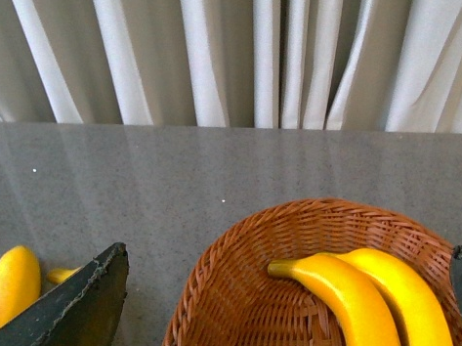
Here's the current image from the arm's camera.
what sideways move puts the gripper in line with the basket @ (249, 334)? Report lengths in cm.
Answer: left by 1.5 cm
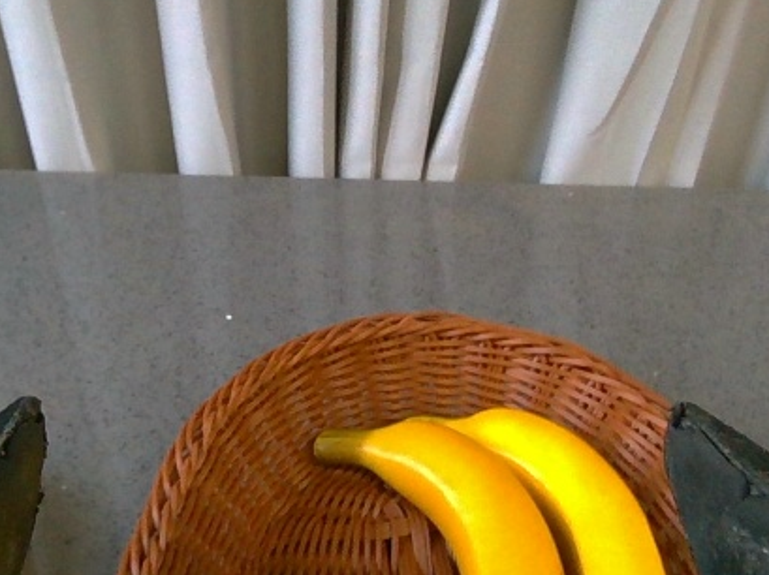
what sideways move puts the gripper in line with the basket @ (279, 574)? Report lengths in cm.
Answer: left by 1.5 cm
